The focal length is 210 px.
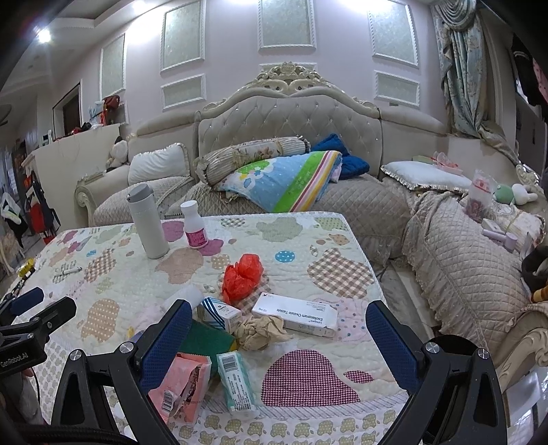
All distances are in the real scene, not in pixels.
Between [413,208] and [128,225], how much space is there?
136.8cm

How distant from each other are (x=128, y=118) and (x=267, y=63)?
154.3 cm

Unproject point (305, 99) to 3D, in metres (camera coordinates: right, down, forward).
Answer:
(0.223, -1.076, 1.304)

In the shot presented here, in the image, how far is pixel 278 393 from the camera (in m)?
0.209

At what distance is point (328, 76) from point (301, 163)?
3.448 feet

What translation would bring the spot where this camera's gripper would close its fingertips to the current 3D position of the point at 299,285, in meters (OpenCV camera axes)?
(0.041, 0.038, 0.237)

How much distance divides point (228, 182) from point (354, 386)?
40.55 inches

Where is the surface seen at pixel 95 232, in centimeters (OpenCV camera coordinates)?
(-70.1, -4.2, 59.8)

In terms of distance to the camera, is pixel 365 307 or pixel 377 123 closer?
pixel 365 307

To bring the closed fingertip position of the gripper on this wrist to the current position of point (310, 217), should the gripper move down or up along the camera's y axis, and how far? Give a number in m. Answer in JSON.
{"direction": "up", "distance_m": 0.110}

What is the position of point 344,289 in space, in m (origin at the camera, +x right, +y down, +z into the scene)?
(0.120, 0.080, 0.350)

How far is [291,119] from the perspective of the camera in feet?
4.339

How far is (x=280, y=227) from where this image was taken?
54.1 centimetres

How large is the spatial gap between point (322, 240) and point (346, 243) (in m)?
0.057

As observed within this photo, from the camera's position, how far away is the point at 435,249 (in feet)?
2.597

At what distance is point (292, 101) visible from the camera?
1315 mm

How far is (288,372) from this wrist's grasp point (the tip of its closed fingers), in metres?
0.166

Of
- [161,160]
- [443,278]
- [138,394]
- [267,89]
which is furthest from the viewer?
[161,160]

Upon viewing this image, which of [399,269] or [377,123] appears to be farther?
[377,123]

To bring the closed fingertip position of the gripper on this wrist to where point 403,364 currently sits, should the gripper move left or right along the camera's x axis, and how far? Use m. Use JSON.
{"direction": "right", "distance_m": 0.051}

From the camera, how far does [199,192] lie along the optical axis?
3.710 feet

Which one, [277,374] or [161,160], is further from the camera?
[161,160]

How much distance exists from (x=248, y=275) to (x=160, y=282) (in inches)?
7.84

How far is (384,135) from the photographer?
1.388 meters

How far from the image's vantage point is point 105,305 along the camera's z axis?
0.319m

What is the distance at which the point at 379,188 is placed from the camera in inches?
42.92

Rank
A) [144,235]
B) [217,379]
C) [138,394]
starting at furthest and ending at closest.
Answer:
[144,235] → [217,379] → [138,394]
